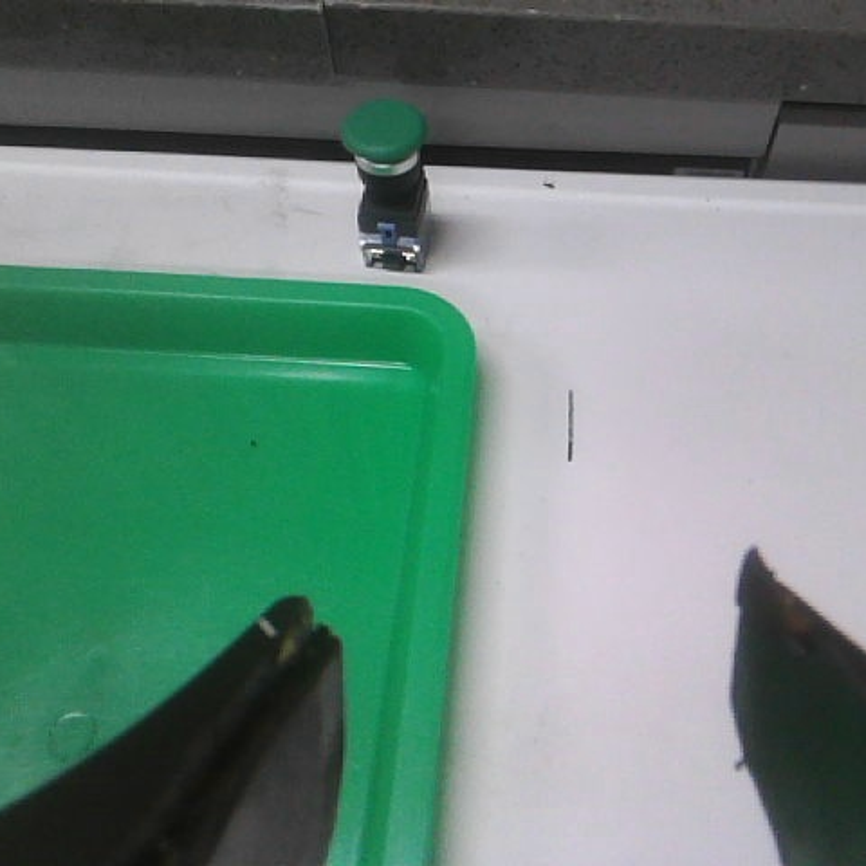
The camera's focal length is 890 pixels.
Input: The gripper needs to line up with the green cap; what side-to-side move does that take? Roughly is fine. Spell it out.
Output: left by six centimetres
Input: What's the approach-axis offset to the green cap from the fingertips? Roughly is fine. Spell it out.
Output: thirty-one centimetres
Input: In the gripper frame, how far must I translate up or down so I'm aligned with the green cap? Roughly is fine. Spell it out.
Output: up by five centimetres
